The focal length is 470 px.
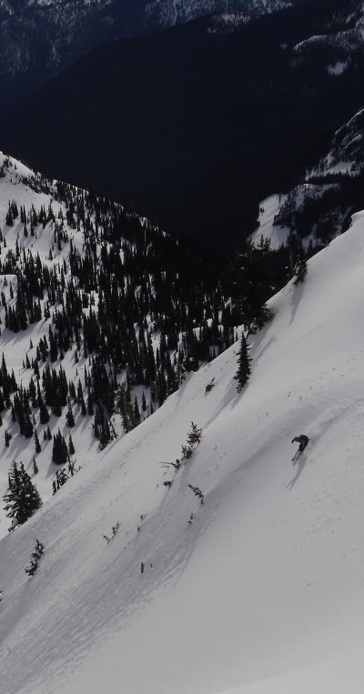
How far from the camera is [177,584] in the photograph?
21.4 m

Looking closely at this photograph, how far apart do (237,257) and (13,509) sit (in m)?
38.3

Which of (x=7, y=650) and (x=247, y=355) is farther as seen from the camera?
(x=247, y=355)

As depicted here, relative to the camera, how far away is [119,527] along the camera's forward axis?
95.0 ft

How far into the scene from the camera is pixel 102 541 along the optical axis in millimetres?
29562

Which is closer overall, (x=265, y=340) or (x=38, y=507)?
(x=265, y=340)

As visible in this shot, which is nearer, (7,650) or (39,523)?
(7,650)

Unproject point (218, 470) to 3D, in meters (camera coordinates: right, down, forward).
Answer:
(2.06, 6.92, 26.06)

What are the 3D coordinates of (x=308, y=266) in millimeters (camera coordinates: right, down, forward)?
(12644, -7976, 46438)

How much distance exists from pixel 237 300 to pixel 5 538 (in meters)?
32.0

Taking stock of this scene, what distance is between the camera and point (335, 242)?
156ft

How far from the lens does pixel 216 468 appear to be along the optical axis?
26.4 meters

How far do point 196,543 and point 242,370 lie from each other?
659 inches

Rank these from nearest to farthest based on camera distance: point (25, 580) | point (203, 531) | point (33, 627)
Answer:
point (203, 531) → point (33, 627) → point (25, 580)

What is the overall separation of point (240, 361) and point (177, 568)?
18526 millimetres

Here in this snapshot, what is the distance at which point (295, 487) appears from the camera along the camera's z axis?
20750 millimetres

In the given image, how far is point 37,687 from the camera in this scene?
907 inches

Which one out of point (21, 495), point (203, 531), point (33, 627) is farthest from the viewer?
point (21, 495)

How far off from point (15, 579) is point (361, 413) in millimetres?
28944

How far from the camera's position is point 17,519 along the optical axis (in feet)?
173

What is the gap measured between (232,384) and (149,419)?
39.4ft

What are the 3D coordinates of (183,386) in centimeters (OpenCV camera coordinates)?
(14, 413, 4919)

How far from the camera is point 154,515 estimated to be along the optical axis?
27516mm
